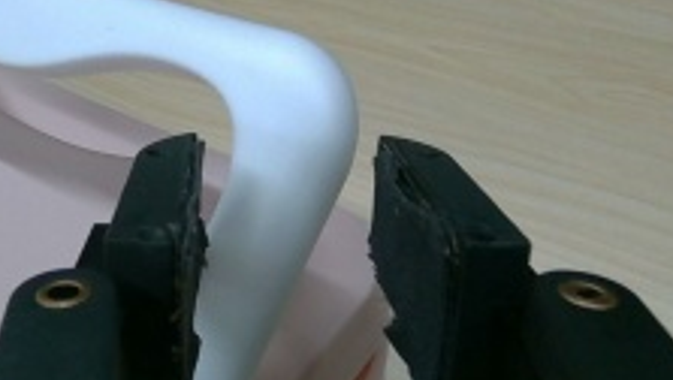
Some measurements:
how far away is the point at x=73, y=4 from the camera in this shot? 13.4cm
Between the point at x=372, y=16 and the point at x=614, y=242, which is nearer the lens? The point at x=614, y=242
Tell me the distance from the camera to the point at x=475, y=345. 8.1cm
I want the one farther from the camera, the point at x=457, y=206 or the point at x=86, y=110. The point at x=86, y=110
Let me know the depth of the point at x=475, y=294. 7.9cm
